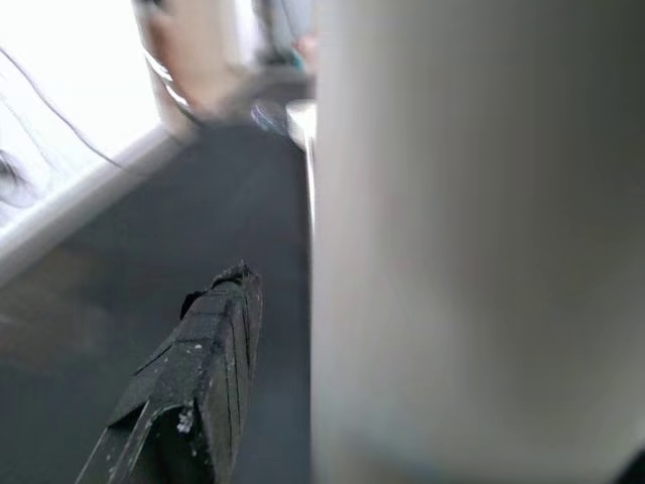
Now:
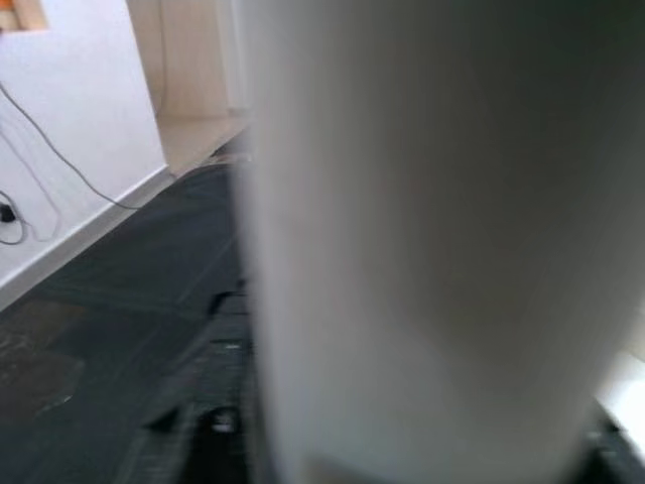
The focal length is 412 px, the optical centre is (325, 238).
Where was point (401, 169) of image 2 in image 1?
out of view
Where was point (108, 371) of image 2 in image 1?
[131, 322]
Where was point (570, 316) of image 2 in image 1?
out of view
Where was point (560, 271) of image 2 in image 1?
out of view
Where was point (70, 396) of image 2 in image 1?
[94, 346]
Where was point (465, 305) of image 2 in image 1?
out of view
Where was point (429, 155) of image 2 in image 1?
out of view
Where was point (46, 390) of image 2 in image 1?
[70, 339]
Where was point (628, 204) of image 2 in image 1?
out of view
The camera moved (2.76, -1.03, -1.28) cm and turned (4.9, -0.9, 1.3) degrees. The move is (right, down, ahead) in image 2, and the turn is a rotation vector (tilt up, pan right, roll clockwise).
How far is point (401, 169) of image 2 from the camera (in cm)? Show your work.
In image 1: out of view, so can't triangulate
Depth by eye ≈ 4.8 cm
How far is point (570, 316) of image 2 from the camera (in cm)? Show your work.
In image 1: out of view, so can't triangulate
Depth by eye ≈ 5.1 cm
